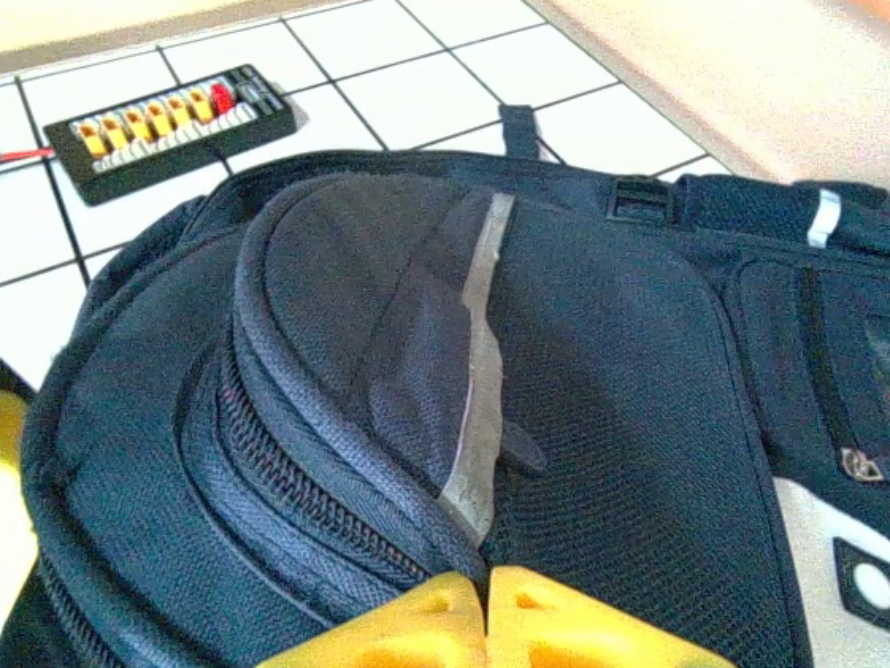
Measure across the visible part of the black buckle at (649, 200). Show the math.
Physical size ≈ 3.2 cm
Endpoints: (611, 196), (674, 203)
Size in pixels = √((674 − 611)² + (203 − 196)²) = 63 px
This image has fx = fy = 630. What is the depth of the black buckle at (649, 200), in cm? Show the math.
Depth = focal length × physical size ÷ size in pixels = 630 × 3.2 ÷ 63 = 32.0 cm
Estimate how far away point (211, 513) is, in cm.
12.1
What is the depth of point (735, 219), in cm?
31.6
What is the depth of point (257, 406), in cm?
12.1
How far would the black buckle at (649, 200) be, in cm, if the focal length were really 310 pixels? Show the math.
Depth = focal length × physical size ÷ size in pixels = 310 × 3.2 ÷ 63 = 15.7 cm
